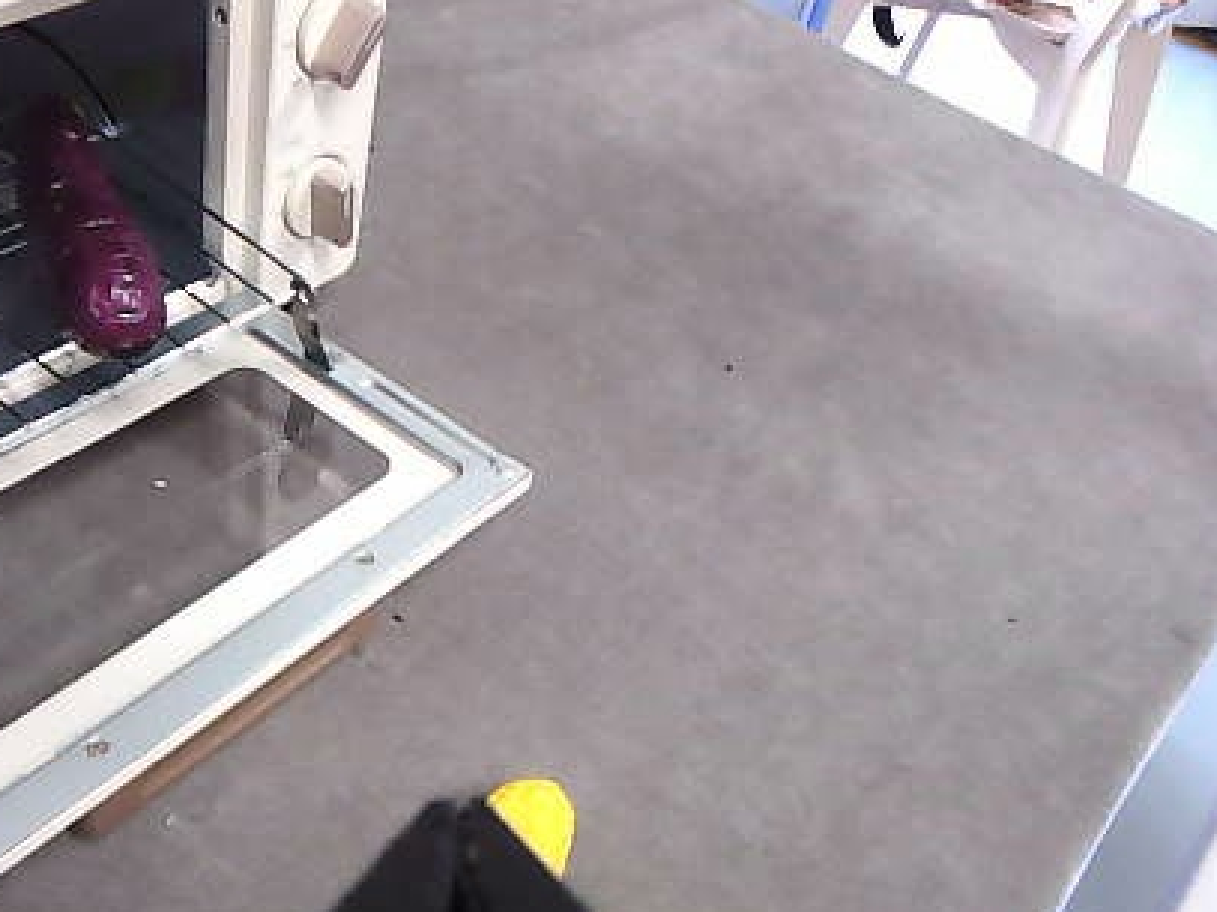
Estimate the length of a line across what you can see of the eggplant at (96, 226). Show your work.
Real size ≈ 4.0 cm
Edges: (36, 250), (130, 213)
Apparent size = √((130 − 36)² + (250 − 213)²) = 101 px
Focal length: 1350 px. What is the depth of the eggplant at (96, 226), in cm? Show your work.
Depth = focal length × real size ÷ apparent size = 1350 × 4.0 ÷ 101 = 53.5 cm
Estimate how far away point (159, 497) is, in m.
0.562
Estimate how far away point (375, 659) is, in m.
0.523
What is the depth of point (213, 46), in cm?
50.2
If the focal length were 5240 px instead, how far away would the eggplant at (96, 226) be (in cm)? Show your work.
Depth = focal length × real size ÷ apparent size = 5240 × 4.0 ÷ 101 = 207.5 cm
